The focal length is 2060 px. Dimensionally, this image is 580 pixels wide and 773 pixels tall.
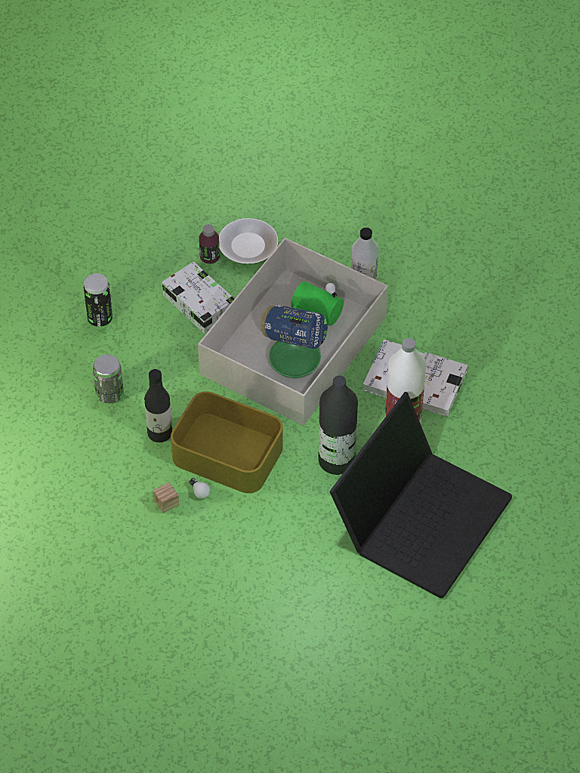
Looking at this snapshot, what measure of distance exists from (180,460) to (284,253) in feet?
2.171

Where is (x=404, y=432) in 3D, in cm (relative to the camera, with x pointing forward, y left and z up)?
(479.3, -26.7, -10.6)

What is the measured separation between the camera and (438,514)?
4795 mm

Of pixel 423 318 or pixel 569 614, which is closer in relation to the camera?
pixel 569 614

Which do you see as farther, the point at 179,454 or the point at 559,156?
the point at 559,156

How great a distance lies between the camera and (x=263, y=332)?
5.049 metres

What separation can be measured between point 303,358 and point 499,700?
1.037 metres

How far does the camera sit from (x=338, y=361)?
498.8 centimetres

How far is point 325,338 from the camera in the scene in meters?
5.122

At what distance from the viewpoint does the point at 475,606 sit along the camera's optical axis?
15.289 ft

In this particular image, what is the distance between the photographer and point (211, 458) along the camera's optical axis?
480.0 centimetres

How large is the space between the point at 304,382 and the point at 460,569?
64.9 cm

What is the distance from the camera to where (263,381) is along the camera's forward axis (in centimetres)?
491.9

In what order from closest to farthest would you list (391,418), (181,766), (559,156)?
(181,766), (391,418), (559,156)

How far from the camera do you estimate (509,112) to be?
5.600 metres

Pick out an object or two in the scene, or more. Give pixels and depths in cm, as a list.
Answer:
- bottle (406, 377): 475.5 cm

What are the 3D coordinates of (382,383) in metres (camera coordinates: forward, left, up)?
(5.009, -0.225, 0.006)

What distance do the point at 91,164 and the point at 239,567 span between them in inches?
52.15
